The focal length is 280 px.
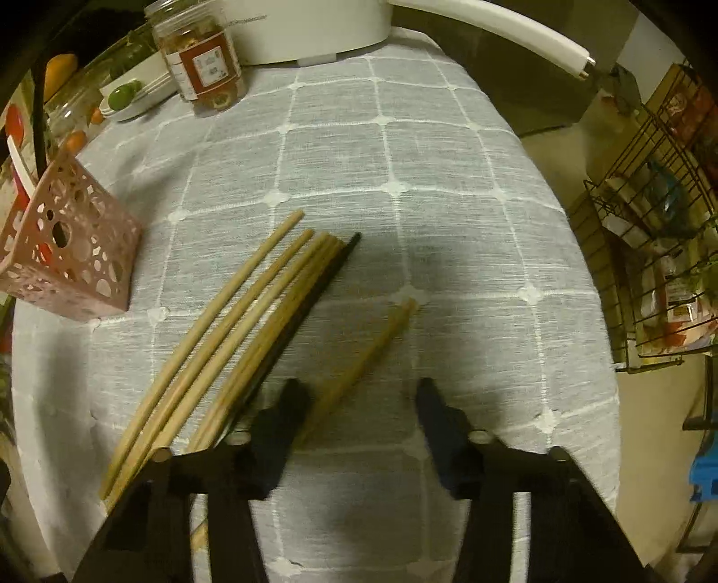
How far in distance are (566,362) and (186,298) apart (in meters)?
0.22

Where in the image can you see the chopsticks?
(233, 323)

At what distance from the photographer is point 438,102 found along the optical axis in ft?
0.57

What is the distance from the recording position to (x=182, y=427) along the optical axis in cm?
11.4

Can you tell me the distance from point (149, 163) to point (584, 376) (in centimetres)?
36.3

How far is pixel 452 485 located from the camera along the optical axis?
6.9 cm

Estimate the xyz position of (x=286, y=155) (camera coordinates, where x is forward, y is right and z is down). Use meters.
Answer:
(0.158, -0.050, -0.107)

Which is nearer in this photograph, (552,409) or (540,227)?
(552,409)

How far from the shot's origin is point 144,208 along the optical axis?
150mm

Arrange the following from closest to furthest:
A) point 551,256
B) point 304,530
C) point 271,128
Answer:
point 304,530 → point 551,256 → point 271,128

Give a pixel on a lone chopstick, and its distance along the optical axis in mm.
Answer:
(368, 361), 125 mm

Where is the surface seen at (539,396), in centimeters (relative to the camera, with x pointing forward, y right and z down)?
(11.8, 9.2, 4.2)

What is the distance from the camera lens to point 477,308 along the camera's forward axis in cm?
13.1

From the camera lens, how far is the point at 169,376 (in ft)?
0.39

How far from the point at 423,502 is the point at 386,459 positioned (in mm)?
30

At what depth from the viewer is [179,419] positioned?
113mm

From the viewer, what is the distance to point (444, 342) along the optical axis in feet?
0.41

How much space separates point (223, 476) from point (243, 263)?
0.11 m

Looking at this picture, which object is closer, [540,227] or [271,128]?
[540,227]
